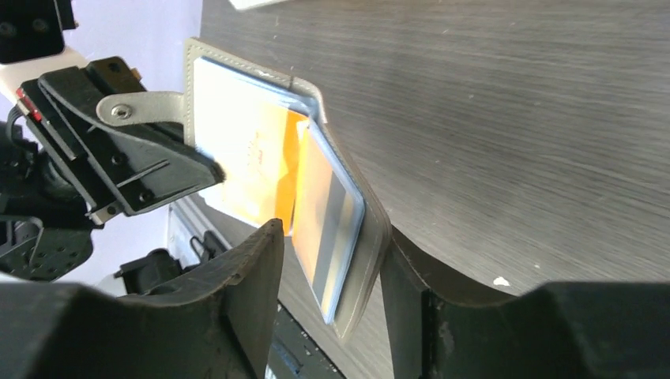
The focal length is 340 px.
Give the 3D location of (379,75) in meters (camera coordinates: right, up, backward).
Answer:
(0.037, 0.101, -0.298)

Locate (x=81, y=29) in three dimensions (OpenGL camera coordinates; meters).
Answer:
(-0.401, 0.253, -0.531)

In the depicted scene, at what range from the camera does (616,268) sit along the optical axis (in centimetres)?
18.5

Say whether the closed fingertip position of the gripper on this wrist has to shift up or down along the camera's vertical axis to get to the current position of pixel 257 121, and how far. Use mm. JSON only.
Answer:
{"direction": "up", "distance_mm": 52}

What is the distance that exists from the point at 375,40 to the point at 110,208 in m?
0.25

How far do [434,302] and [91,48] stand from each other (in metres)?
0.69

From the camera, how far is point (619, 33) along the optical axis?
0.18 m

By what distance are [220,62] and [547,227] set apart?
209 millimetres

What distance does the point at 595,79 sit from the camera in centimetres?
18.6

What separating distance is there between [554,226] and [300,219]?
0.15 metres

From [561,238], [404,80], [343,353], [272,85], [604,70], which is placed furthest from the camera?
[343,353]

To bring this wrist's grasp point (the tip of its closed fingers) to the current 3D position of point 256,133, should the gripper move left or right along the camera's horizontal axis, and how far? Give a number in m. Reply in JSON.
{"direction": "left", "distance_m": 0.039}

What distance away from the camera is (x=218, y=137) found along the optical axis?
0.620ft

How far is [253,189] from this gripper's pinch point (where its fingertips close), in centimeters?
6.8

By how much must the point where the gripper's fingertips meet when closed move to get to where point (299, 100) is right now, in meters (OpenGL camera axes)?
(-0.014, 0.059, -0.010)

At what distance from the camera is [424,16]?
0.26 metres

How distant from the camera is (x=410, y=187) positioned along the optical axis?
283 mm

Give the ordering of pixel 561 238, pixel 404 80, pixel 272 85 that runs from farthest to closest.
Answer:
pixel 404 80 > pixel 561 238 > pixel 272 85

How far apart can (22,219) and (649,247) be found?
1.416 ft

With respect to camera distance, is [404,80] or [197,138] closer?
[197,138]

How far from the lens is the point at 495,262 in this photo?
0.23 meters

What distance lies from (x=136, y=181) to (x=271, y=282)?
164 mm

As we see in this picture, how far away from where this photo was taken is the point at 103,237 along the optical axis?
692 millimetres

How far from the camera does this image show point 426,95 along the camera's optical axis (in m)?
0.27

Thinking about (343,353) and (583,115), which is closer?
(583,115)

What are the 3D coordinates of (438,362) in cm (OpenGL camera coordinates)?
(2.0, -3.3, -6.6)

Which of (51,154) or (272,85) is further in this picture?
(51,154)
